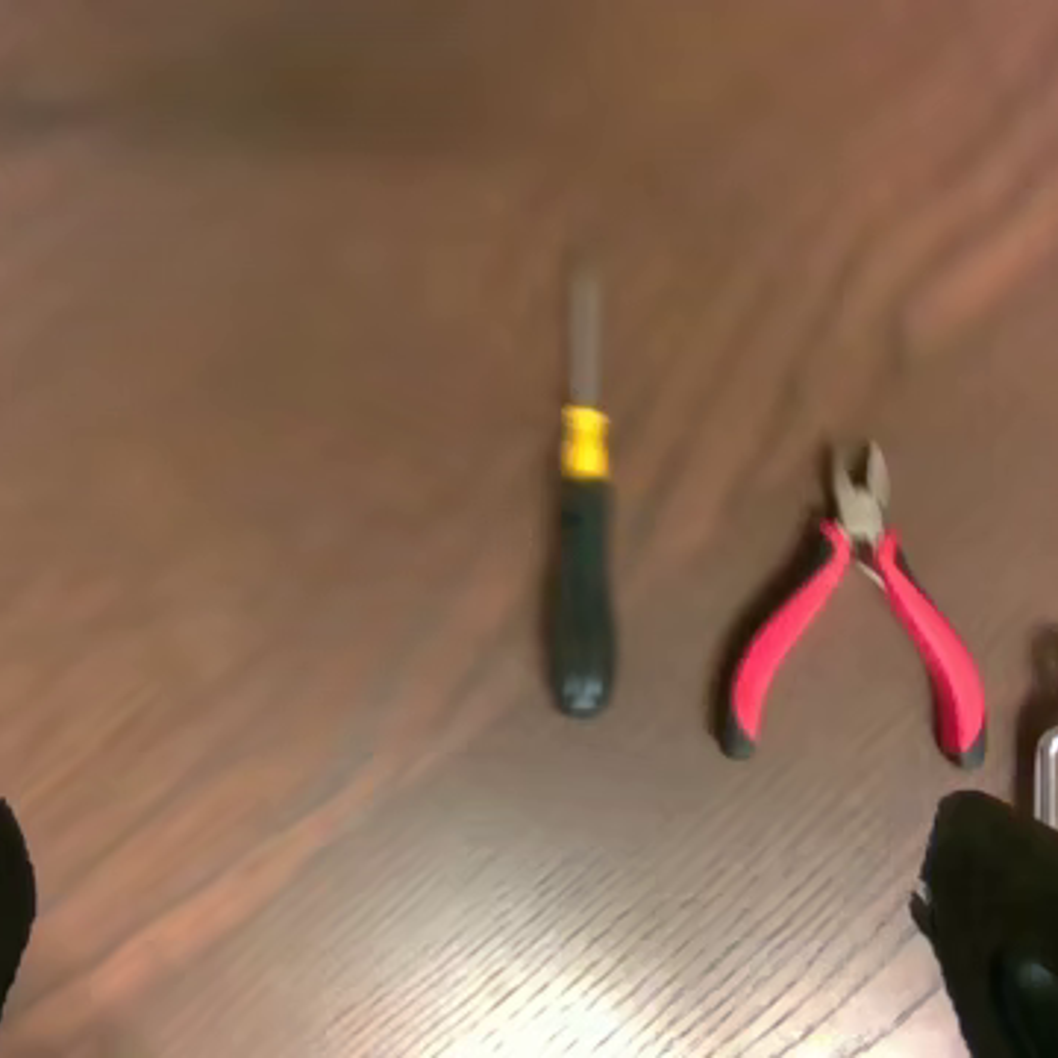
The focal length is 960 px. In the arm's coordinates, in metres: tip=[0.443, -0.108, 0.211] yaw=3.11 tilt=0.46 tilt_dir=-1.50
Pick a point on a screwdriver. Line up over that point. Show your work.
Screwdriver: at (577, 574)
Where the gripper would land: (493, 652)
Error right in the image ~ 0.026 m
Error up in the image ~ 0.026 m
Image right, in the arm's axes = (cos(yaw), sin(yaw)) = (cos(3.11), sin(3.11)) = (-1.000, 0.032)
Image up, in the arm's axes = (-sin(yaw), cos(yaw)) = (-0.032, -1.000)
Move = error right * image right + error up * image up = 0.026 * (-1.000, 0.032) + 0.026 * (-0.032, -1.000) = (-0.027, -0.025) m
Goal = tip + move = (0.443, -0.108) + (-0.027, -0.025) = (0.416, -0.133) m
Distance to move = sqrt((-0.027)**2 + (-0.025)**2) = 0.037 m
Lined up before the move (within 0.02 m)? 0.037 >= 0.02, so no
